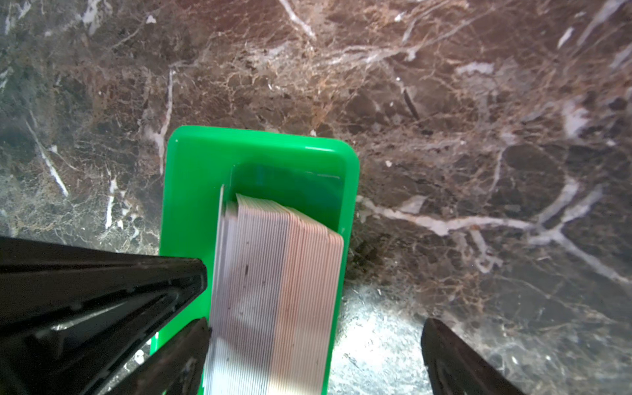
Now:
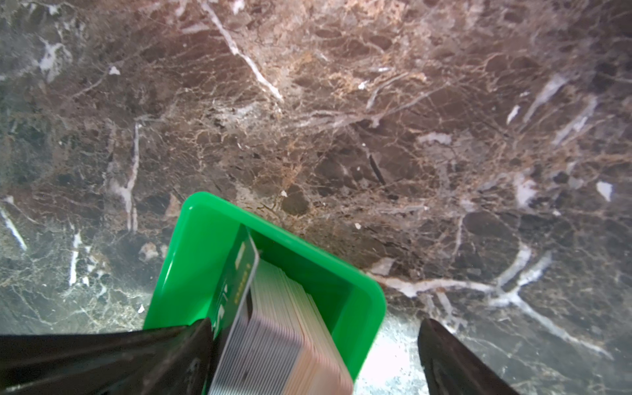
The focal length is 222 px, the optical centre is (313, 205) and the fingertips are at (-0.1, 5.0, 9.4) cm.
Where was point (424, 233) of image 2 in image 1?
[459, 169]
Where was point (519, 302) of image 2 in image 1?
[562, 239]
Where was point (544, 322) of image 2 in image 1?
[590, 261]
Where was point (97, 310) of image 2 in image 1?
[130, 251]
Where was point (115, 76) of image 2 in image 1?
[151, 25]
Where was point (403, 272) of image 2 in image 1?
[435, 209]
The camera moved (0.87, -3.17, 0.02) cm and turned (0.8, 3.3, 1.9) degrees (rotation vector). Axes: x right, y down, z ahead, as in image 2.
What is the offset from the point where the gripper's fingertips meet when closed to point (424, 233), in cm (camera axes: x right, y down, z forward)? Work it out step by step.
Match in image 1: (459, 169)
Lens distortion: small
With the camera's turn undone = (459, 169) rotated by (-0.8, -3.3, -1.9) degrees = (440, 169)
Parallax in y = 169 − 233 = -64 px
Pixels from centre = 169 − 205 = -36 px
Depth = (focal length × move down − pixels from centre × move ahead) / parallax = (222 × (-3.17) − (-36) × 0.02) / (-64) = (-703.74 − (-0.72)) / (-64) = -703.02 / (-64) = 11.0 cm
Right of the camera = (x − centre x) × depth / focal length = (424 − 313) × 11.0 / 222 = 5.5 cm
Down from the camera = (y − centre y) × depth / focal length = (233 − 205) × 11.0 / 222 = 1.4 cm
From the fingertips = (right, down, depth) − fingertips = (5.5, 1.4, 11.0) − (-0.1, 5.0, 9.4) = (5.6, -3.6, 1.6) cm
Would closing now pinch that exact spot? no
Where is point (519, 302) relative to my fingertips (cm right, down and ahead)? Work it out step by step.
Match in image 1: (562, 239)
Lens distortion: small
With the camera's turn undone = (562, 239) rotated by (-0.8, -3.3, -1.9) degrees = (536, 232)
Parallax in y = 232 − 302 = -70 px
Pixels from centre = 232 − 205 = 27 px
Depth = (focal length × move down − pixels from centre × move ahead) / parallax = (222 × (-3.17) − 27 × 0.02) / (-70) = (-703.74 − 0.54) / (-70) = -704.28 / (-70) = 10.1 cm
Right of the camera ≈ 9.4 cm
Down from the camera ≈ 4.1 cm
From the fingertips = (right, down, depth) − fingertips = (9.4, 4.1, 10.1) − (-0.1, 5.0, 9.4) = (9.5, -0.9, 0.7) cm
Would closing now pinch that exact spot? no
